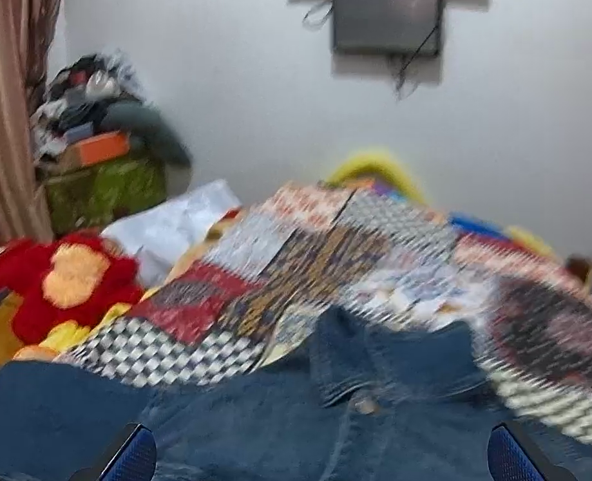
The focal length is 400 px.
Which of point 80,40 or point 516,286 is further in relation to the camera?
point 80,40

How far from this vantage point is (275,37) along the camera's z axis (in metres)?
1.510

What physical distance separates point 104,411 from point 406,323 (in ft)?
1.254

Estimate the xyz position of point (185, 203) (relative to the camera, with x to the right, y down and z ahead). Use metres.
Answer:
(-0.323, -0.114, 1.134)

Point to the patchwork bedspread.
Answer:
(317, 273)

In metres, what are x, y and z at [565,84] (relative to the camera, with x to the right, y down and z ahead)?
(0.984, -0.645, 1.163)

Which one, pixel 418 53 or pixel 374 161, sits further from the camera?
pixel 374 161

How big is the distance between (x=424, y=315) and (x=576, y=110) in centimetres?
129.2

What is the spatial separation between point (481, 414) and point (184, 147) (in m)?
1.747

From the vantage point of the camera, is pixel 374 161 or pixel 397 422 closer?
pixel 397 422

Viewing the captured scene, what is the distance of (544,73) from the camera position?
46.62 inches

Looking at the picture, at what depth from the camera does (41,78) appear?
1.747 meters

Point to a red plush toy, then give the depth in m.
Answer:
(71,273), 0.666 m

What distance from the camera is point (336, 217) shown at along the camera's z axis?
0.805 meters

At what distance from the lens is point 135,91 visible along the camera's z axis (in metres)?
1.751

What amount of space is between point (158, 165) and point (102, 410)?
5.367 feet

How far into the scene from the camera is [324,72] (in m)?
1.505

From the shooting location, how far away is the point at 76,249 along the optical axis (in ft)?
2.336

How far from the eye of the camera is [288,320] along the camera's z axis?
0.523 m
